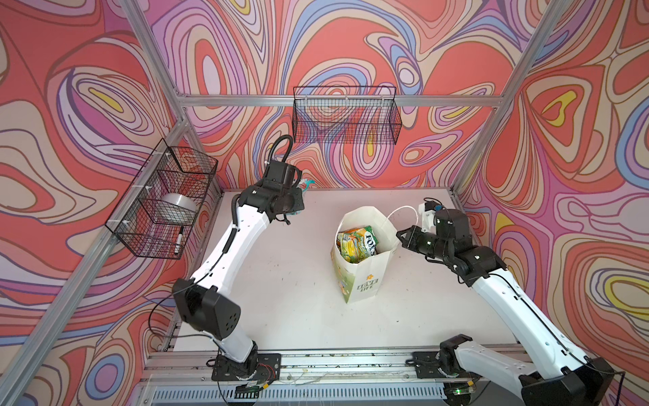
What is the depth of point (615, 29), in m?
0.582
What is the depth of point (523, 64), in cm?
82.8
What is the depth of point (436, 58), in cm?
84.4
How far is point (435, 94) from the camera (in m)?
0.934
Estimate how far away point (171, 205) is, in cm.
70.3
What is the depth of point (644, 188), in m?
0.527
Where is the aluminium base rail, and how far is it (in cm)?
(169, 375), 73.5 cm
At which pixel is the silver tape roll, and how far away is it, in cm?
(180, 202), 74.6 cm
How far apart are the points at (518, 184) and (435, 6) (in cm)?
63.6
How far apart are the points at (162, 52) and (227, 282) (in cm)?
81.3
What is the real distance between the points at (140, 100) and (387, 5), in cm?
80.3
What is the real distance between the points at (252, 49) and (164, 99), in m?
0.359
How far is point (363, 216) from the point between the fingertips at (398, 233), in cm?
12.7
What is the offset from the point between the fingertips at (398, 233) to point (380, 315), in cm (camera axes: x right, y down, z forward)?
-3.5, 28.9, 8.9
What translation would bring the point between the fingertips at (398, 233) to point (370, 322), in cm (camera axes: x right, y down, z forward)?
-7.0, 30.8, 7.5
